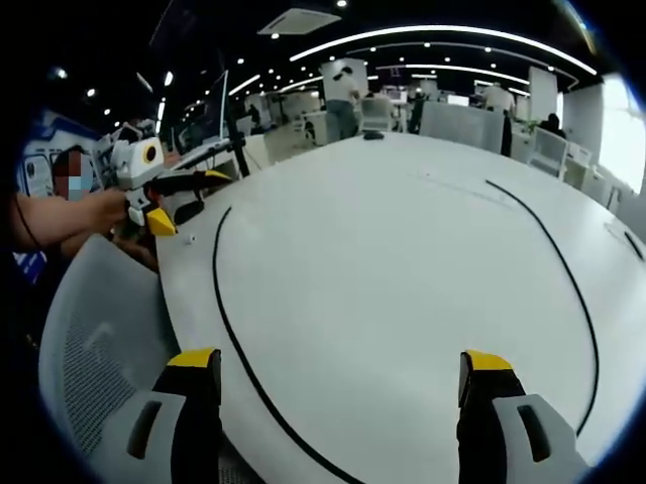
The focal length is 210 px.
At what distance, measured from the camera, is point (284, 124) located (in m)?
4.944

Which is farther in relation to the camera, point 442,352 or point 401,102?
point 401,102

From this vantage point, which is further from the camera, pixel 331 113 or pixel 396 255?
pixel 331 113

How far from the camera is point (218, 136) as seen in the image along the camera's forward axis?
54.5cm

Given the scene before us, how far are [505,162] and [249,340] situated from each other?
0.956 meters

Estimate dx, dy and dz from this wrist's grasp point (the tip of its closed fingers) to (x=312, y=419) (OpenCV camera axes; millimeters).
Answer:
(-19, 76, 7)

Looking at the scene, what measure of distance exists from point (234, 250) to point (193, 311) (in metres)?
0.128

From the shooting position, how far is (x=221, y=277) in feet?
0.926

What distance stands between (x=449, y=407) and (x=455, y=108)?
1230 mm

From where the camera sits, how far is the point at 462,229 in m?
0.295

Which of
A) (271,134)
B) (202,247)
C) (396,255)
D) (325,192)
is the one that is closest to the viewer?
(396,255)

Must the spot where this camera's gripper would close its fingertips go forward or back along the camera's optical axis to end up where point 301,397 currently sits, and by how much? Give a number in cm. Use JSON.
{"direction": "forward", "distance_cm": 2.4}

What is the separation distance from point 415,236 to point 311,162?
495 millimetres

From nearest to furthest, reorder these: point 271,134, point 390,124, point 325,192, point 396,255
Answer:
point 396,255
point 325,192
point 390,124
point 271,134

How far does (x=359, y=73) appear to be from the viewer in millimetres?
3535

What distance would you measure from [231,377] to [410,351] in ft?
0.566

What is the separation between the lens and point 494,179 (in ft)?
1.452

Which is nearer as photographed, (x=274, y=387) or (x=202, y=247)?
(x=274, y=387)

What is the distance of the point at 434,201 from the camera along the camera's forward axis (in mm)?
374

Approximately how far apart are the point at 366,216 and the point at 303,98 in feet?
19.231

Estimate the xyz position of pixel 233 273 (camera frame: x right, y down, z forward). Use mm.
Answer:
(-141, 35, 287)

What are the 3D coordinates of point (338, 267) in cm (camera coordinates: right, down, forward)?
(1.0, 2.3, 27.0)

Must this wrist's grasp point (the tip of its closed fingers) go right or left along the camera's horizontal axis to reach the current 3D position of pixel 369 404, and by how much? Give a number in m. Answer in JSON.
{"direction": "right", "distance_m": 0.028}

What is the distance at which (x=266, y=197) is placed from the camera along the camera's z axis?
490 mm

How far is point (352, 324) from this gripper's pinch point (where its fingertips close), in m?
0.081

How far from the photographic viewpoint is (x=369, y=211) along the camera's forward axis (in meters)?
0.370

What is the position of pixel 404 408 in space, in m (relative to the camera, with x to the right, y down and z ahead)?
(0.059, 0.128, 0.129)
